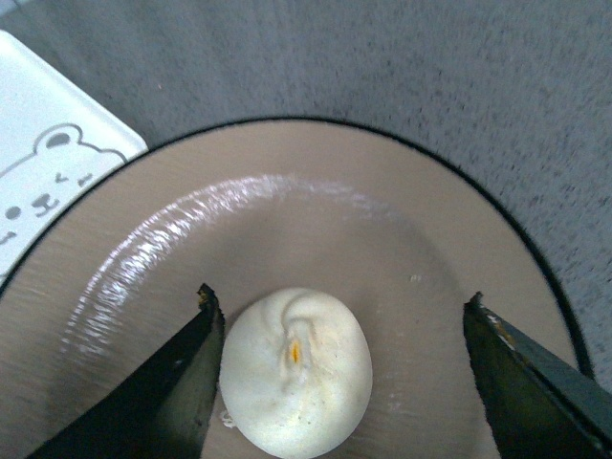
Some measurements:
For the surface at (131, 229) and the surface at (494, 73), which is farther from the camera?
surface at (494, 73)
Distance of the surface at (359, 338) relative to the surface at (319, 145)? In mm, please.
97
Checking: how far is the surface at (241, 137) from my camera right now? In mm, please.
192
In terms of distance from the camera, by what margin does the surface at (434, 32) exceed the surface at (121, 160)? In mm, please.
44
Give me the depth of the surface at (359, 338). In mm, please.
135
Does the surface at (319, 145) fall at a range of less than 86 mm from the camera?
no
